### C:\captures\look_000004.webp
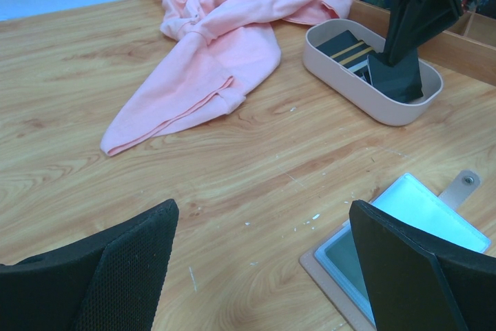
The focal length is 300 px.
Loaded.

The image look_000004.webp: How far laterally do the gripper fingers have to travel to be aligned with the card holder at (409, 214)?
0.140 meters to the right.
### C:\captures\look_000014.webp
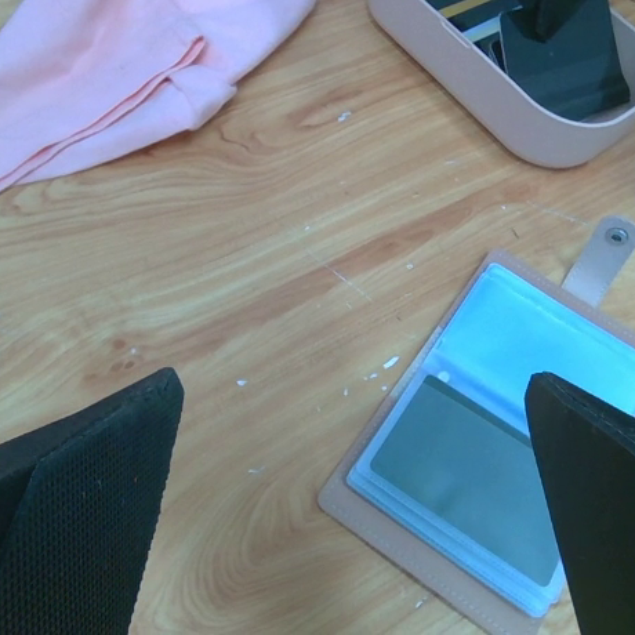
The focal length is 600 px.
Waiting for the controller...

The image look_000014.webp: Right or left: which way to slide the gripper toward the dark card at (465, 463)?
Right.
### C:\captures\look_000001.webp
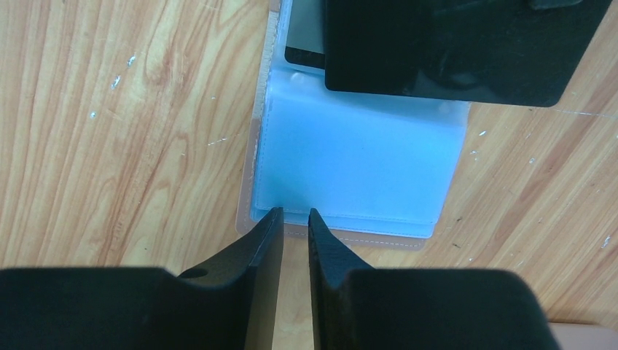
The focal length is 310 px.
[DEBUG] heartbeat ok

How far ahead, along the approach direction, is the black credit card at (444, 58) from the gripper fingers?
0.017 meters.
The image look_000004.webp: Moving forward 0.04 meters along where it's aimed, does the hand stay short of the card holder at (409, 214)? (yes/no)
Yes.
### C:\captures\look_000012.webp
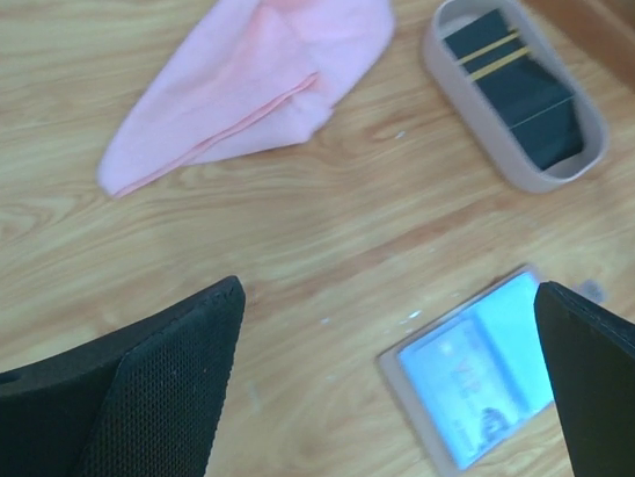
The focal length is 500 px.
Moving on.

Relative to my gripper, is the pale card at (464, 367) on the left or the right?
Right.
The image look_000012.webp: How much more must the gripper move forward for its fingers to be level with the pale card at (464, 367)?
0.077 meters.
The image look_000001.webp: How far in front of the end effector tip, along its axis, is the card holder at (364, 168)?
0.014 meters.
